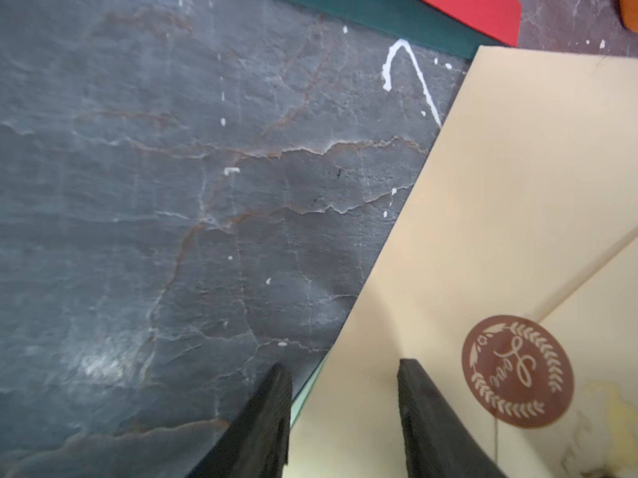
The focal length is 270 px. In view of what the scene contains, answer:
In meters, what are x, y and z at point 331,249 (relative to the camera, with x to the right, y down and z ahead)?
(0.005, 0.004, 0.102)

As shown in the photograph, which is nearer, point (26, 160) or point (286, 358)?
point (26, 160)

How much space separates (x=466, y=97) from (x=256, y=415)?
5.52 inches

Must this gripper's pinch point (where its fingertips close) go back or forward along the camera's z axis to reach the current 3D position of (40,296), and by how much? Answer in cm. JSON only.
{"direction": "back", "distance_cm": 1.8}

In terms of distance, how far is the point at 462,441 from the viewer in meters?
0.06

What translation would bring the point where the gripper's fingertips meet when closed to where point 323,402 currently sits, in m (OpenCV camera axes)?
(-0.007, 0.011, 0.008)

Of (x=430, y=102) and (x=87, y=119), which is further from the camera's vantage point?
(x=430, y=102)

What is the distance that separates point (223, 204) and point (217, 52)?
44 mm

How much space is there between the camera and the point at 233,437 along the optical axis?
6.6cm

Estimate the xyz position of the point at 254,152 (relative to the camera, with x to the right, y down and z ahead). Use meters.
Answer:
(-0.021, -0.027, 0.091)

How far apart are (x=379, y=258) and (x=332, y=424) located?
0.06 metres

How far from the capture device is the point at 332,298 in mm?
104

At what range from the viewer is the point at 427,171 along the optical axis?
11.3cm

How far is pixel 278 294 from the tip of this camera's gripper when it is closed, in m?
0.04

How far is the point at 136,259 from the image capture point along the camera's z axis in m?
0.08

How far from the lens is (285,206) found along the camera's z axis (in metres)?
0.10

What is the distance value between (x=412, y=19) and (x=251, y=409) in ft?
0.47

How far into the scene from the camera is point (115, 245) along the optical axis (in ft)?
0.27

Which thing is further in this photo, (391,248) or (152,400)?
(391,248)

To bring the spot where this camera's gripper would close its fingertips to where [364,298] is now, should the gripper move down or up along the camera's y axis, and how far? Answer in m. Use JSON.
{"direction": "up", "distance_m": 0.024}

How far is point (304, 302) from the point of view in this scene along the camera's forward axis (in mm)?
101

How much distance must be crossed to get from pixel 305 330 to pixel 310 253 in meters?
0.03

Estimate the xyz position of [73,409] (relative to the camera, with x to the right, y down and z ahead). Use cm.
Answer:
(-6.7, 4.4, 8.3)

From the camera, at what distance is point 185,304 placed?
89 millimetres

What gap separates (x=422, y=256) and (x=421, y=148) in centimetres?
4.4
